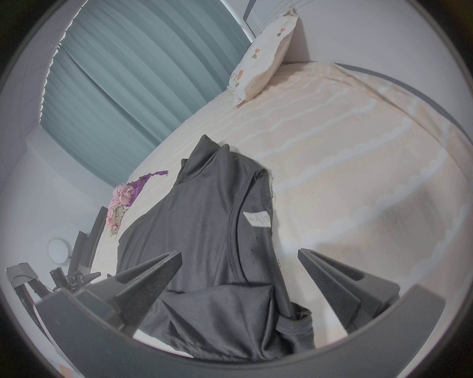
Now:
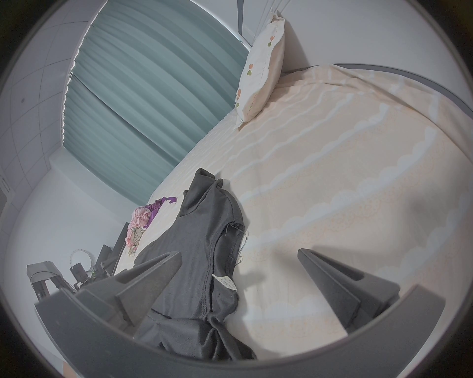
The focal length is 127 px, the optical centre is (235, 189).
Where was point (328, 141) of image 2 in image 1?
[329, 118]
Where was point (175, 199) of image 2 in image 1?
[165, 172]
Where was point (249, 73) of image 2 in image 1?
[254, 56]
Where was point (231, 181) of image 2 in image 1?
[239, 147]
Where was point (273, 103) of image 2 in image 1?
[273, 87]
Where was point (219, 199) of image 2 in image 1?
[234, 159]
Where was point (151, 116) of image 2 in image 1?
[137, 91]
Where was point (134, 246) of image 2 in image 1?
[116, 226]
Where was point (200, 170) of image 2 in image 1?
[205, 136]
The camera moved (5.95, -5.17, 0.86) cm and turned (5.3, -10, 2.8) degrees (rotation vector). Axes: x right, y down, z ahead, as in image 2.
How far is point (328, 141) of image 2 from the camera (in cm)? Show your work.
In image 1: (329, 118)
Lens distortion: too large to triangulate
Depth ≈ 14.8 cm
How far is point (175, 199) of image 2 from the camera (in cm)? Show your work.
In image 1: (165, 172)
Lens distortion: too large to triangulate
Depth ≈ 50.3 cm
